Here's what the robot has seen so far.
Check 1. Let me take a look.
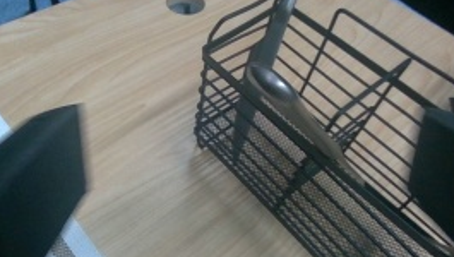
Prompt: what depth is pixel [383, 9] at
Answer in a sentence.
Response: The depth is 20.0 inches.

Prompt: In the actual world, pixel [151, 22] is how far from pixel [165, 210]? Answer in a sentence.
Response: It comes to 9.3 inches.

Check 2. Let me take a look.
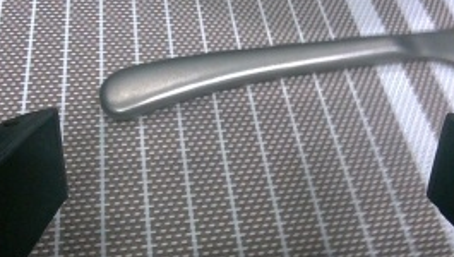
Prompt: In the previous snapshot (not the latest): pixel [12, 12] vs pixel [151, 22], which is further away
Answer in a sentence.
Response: It would be pixel [12, 12].

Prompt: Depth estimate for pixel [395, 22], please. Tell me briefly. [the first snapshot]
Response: Estimated at 19.4 inches.

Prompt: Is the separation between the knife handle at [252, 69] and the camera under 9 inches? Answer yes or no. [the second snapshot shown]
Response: Yes.

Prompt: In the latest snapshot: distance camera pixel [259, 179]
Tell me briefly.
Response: About 4.7 inches.

